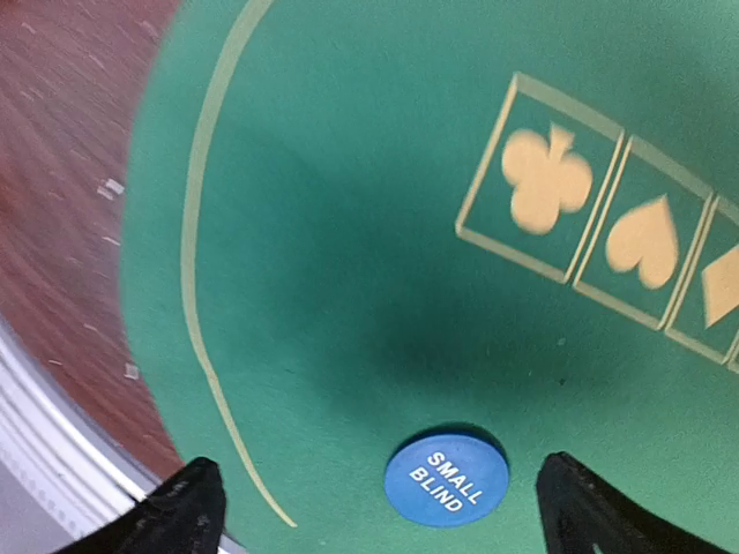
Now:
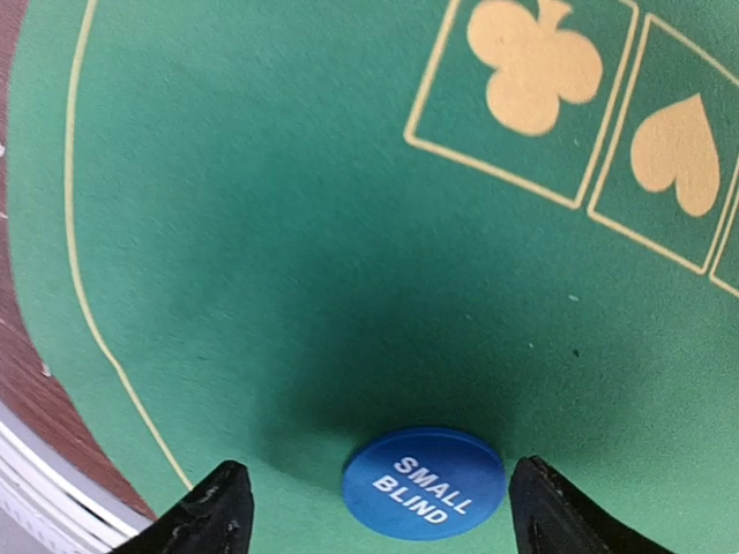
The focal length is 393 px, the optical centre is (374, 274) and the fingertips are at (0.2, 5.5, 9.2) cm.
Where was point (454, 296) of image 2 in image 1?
[479, 337]
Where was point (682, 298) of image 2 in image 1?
[643, 346]
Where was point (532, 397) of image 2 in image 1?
[530, 412]
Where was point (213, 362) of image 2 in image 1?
[297, 375]
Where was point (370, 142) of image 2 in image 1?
[431, 233]
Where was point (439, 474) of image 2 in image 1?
[460, 467]
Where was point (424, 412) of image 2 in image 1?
[451, 420]
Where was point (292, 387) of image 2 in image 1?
[360, 395]
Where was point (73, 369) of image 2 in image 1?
[165, 373]
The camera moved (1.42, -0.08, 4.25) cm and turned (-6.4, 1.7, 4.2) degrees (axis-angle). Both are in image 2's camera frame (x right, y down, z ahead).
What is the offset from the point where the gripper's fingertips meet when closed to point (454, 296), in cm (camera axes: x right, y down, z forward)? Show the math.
Match in image 1: (479, 337)
Lens distortion: too large to triangulate
Depth ≈ 8.9 cm
Right of the camera = (x - centre x) * depth / focal length = (454 - 374) * 8.9 / 393 = 1.8 cm
Down from the camera = (y - centre y) * depth / focal length = (296 - 274) * 8.9 / 393 = 0.5 cm
From the fingertips = (right, down, depth) - fingertips = (1.8, 0.5, 8.9) - (0.2, 5.5, 9.2) = (1.6, -5.0, -0.3) cm
If I closed now, would that point be between the fingertips? no
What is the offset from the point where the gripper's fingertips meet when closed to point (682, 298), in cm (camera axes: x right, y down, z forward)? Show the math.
Match in image 1: (643, 346)
Lens distortion: too large to triangulate
Depth ≈ 8.4 cm
Right of the camera ≈ 8.4 cm
Down from the camera ≈ 0.7 cm
From the fingertips = (right, down, depth) - fingertips = (8.4, 0.7, 8.4) - (0.2, 5.5, 9.2) = (8.2, -4.8, -0.8) cm
If I closed now, would that point be between the fingertips? no
